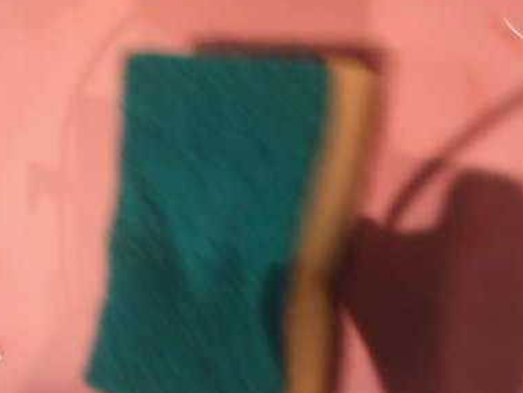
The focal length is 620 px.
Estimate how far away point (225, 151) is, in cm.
16.7
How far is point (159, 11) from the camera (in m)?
0.218
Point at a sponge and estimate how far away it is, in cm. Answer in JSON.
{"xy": [232, 252], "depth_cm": 16.6}
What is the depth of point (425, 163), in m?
0.164
